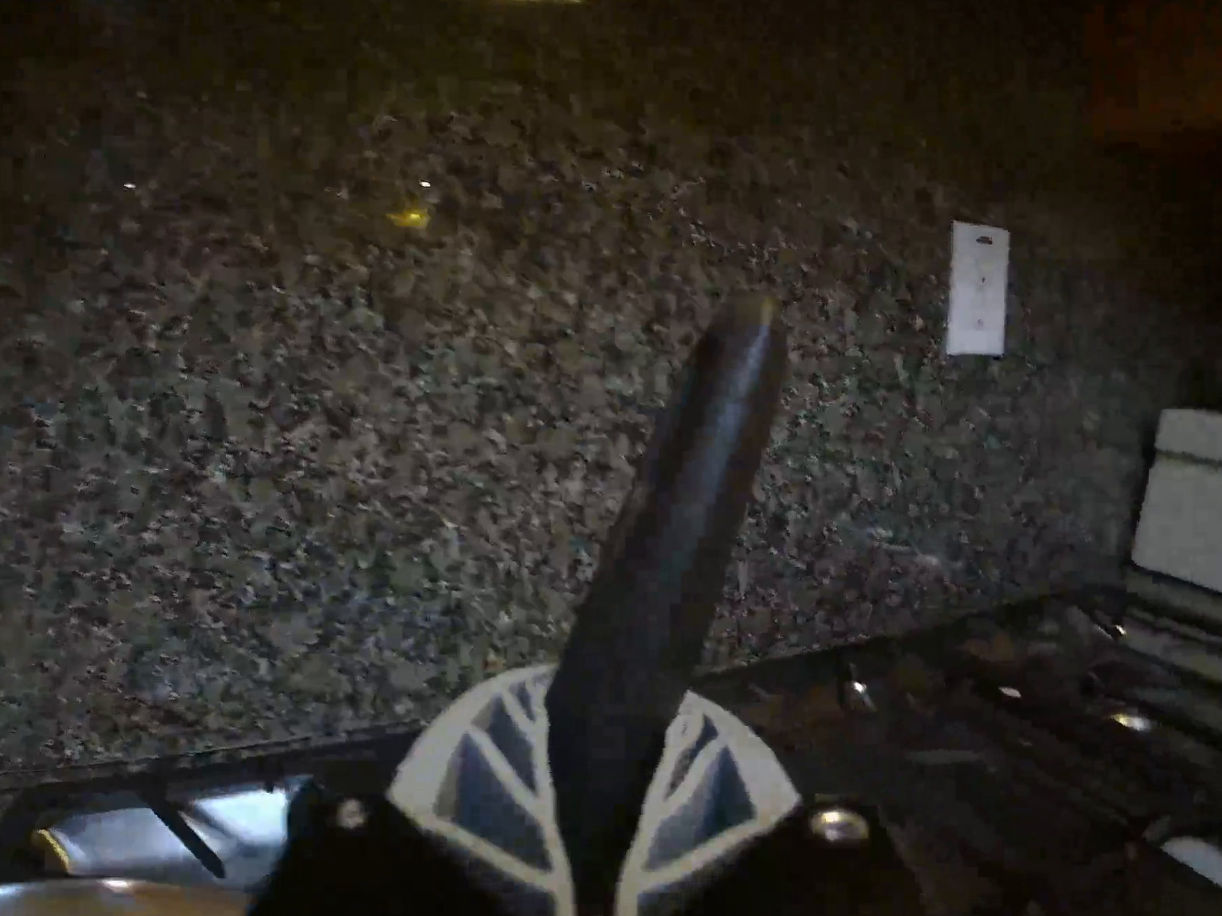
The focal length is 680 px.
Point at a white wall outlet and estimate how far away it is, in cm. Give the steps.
Position in the image: (977, 246)
Edge pixels: (974, 353), (981, 226)
Size in pixels = sqrt((981 - 974)^2 + (353 - 226)^2) = 127 px
Actual size ≈ 11.2 cm
Distance from the camera = focal length * actual size / size in pixels = 680 * 11.2 / 127 = 60.0 cm
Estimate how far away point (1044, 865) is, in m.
0.28
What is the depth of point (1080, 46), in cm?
55.0
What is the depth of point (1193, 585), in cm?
64.7
